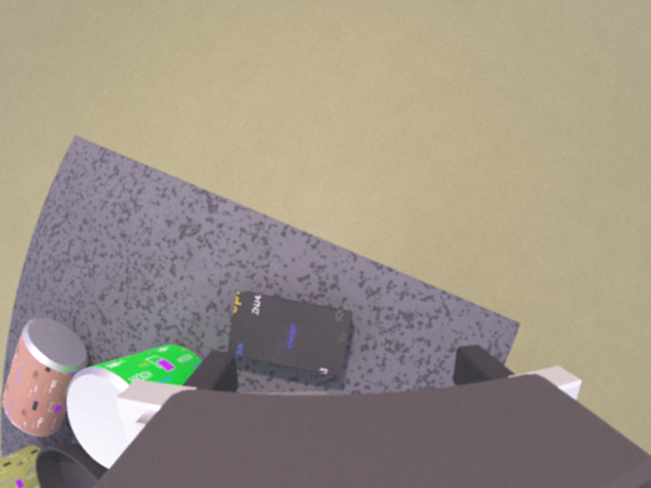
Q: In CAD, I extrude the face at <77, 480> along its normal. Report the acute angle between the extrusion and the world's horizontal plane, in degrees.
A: 90
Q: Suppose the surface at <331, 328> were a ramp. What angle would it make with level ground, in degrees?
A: 0
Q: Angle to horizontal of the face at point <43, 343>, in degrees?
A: 90
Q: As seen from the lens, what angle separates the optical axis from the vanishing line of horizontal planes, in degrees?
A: 82
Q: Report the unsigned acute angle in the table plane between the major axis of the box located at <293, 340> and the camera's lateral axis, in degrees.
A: 10
